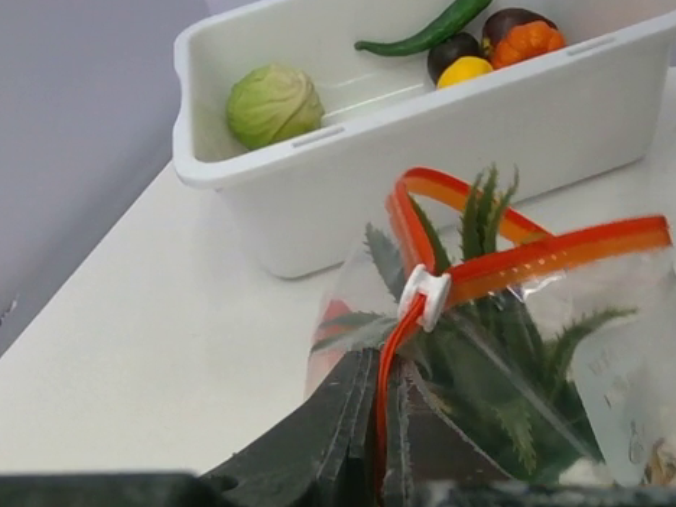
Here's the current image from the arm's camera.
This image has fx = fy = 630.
<question>What depth would a depth sensor at the camera report for point (309, 25)?</question>
<answer>~70 cm</answer>
<question>What's the camera's distance to point (124, 243)?</question>
<answer>~69 cm</answer>
<question>Does point (269, 68) sit beyond the 100 cm mark from the camera? True or false?</question>
<answer>false</answer>
<question>When you look at this photo, can you tell me which of the two, point (608, 52) or point (123, 341), is positioned farther away from the camera that took it?</question>
<answer>point (123, 341)</answer>
<question>How far away from the viewer does point (122, 445) sit?</question>
<answer>~49 cm</answer>
<question>Point (291, 197) is less than 100 cm from camera, true? True or false?</question>
<answer>true</answer>
<question>Between point (291, 197) and point (269, 68), what's the distance?</question>
<answer>~24 cm</answer>
